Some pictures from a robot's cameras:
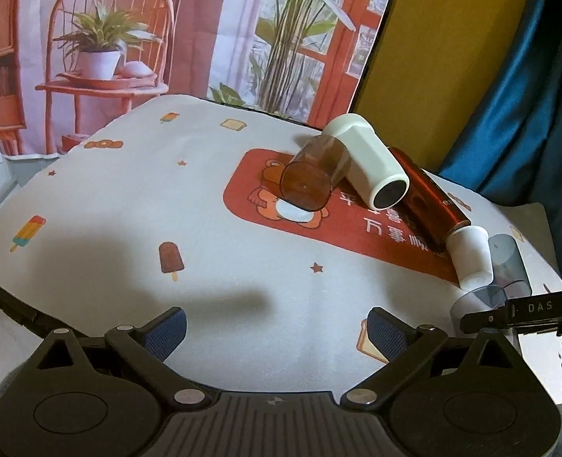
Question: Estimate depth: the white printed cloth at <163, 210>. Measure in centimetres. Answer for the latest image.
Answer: ~29.0 centimeters

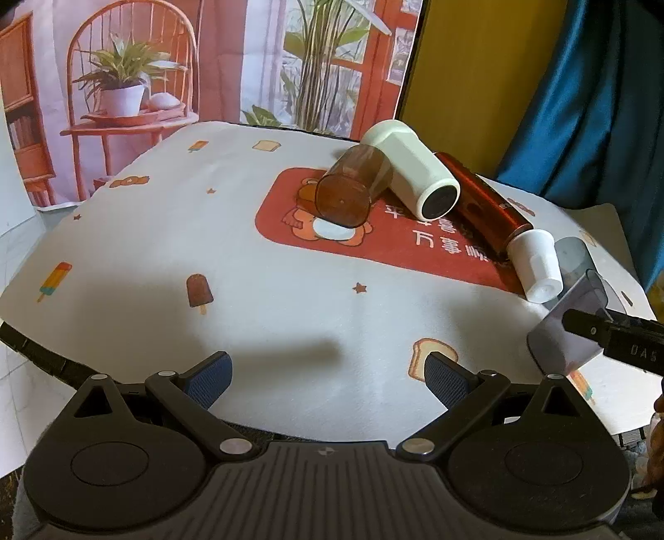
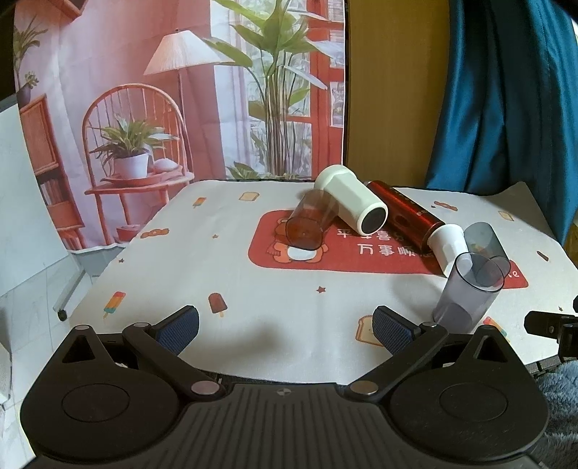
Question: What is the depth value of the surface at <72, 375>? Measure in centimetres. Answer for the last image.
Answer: ~5.1 centimeters

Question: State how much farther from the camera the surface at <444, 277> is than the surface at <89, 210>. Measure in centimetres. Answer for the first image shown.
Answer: ~6.5 centimeters

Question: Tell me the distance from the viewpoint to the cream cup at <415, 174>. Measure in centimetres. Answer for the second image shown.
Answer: ~33.7 centimeters

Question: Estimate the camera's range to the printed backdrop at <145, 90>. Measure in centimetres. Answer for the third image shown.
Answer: ~64.5 centimeters

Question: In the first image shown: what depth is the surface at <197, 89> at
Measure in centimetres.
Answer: ~69.3 centimeters

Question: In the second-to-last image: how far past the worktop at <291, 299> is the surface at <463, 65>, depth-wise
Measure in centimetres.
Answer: ~23.8 centimeters

